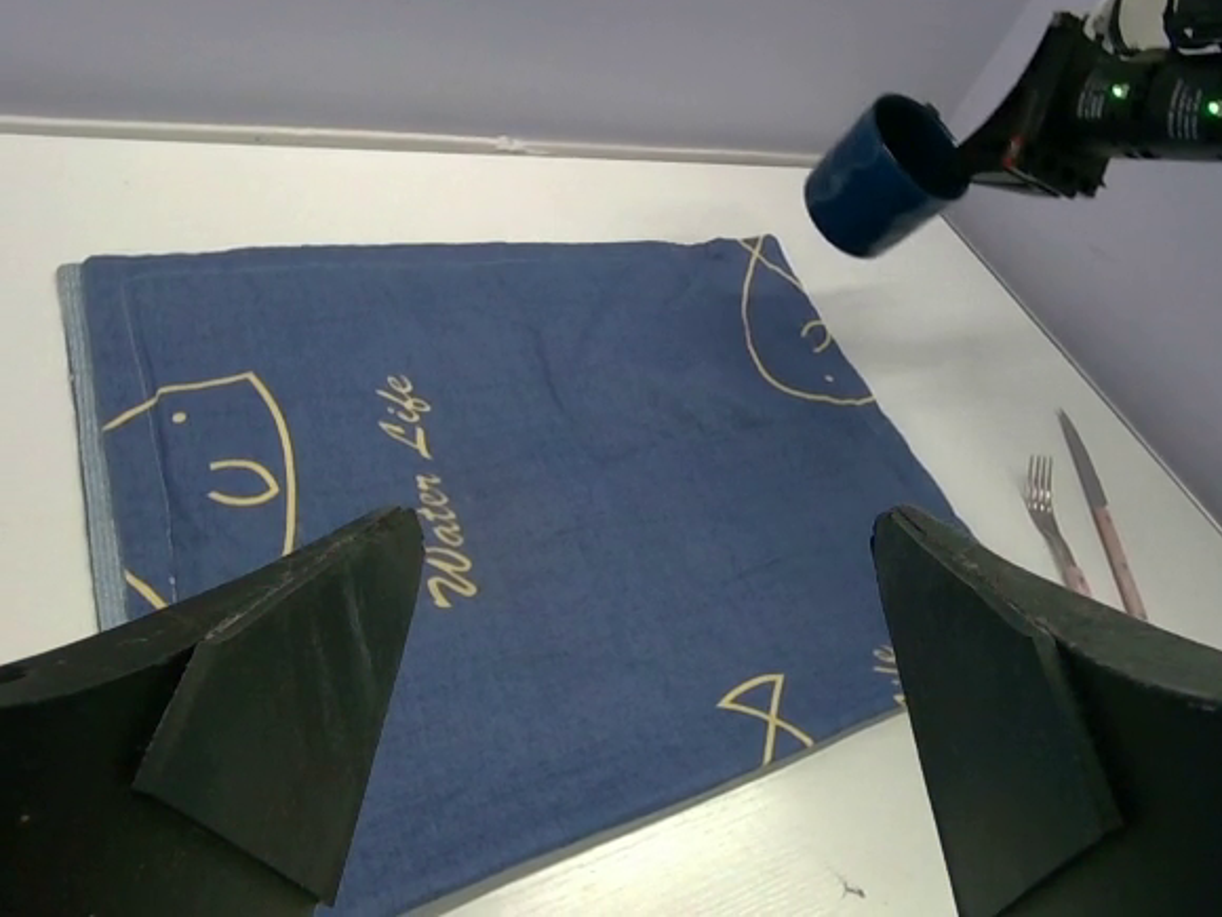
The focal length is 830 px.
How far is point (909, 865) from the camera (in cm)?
44.0
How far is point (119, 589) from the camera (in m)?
0.387
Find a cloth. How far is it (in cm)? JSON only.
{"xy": [643, 458], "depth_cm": 54.8}
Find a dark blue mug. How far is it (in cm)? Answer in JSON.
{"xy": [892, 173], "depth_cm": 53.5}
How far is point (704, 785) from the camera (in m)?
0.422
